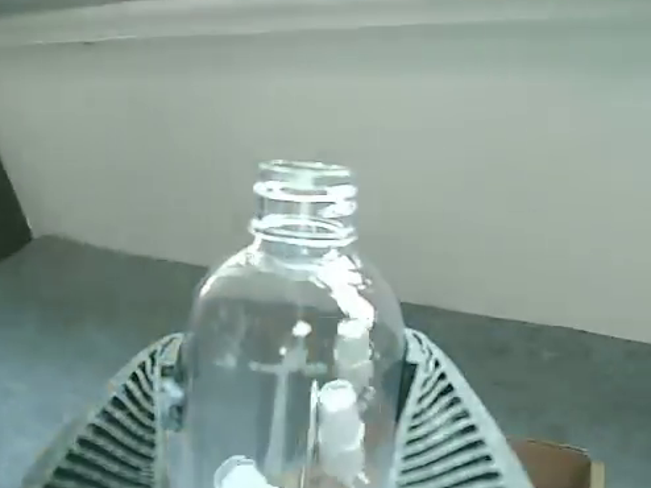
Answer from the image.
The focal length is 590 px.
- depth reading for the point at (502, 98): 40.5 cm
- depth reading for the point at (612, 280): 43.7 cm
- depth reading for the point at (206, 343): 11.5 cm
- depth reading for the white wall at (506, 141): 41.9 cm
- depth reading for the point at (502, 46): 38.8 cm
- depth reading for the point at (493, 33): 38.6 cm
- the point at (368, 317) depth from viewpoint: 11.4 cm
